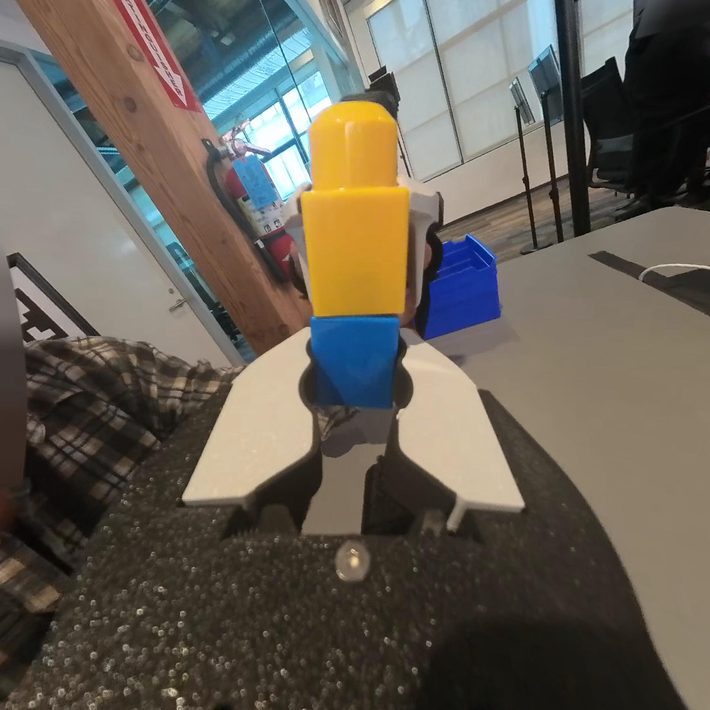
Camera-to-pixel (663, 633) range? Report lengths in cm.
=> 16.1 centimetres
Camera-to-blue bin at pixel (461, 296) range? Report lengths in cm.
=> 47.3 centimetres
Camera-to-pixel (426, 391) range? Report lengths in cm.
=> 9.2 centimetres
